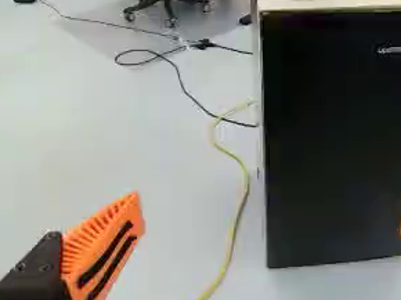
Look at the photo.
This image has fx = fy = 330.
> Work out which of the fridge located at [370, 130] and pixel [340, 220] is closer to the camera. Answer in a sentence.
The fridge located at [370, 130] and pixel [340, 220] differ in depth, and the closer of them is the fridge located at [370, 130].
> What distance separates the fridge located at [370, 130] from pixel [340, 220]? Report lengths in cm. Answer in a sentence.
The estimated distance from pixel [340, 220] to the fridge located at [370, 130] is 31.4cm.
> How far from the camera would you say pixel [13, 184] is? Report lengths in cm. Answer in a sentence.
Relative to the camera, pixel [13, 184] sits at a depth of 147.5cm.
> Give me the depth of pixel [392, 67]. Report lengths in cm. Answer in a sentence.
Pixel [392, 67] sits 52.3cm from the camera.
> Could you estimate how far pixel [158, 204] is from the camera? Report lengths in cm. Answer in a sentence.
Seen from the camera, pixel [158, 204] lies at a depth of 127.0cm.
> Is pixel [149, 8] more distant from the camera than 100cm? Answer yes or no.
yes
